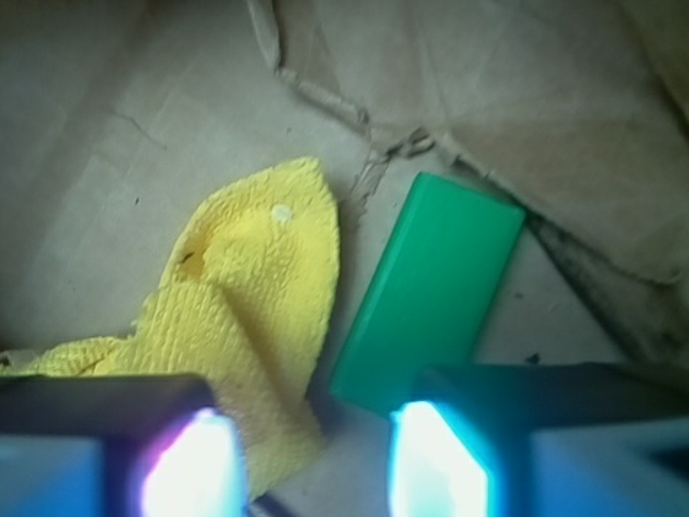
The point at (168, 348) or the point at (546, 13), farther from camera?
the point at (546, 13)
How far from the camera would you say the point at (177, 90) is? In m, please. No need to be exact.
0.14 m
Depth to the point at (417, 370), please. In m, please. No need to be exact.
0.12 m
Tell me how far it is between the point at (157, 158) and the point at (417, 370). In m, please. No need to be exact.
0.10 m
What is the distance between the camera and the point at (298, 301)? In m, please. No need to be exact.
0.12 m
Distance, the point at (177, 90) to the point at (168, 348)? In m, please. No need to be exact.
0.08 m
